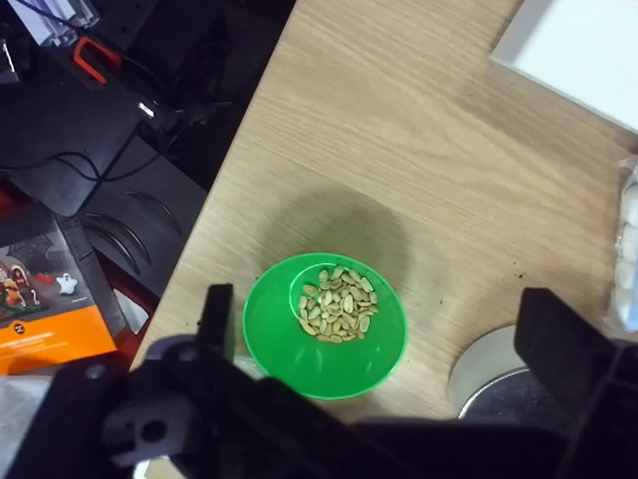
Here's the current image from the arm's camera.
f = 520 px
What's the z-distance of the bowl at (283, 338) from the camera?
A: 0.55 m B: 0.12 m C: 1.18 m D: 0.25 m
A
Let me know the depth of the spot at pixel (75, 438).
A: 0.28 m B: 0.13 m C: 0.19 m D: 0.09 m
D
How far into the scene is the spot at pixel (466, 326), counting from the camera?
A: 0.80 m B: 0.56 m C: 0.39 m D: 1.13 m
B
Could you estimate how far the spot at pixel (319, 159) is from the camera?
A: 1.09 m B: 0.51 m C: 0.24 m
B
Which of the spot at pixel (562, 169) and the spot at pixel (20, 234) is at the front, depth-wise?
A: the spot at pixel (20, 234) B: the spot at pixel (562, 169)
B
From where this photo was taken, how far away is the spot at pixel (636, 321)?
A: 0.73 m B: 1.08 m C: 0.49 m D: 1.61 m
C
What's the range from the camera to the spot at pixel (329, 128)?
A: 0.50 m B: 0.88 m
A
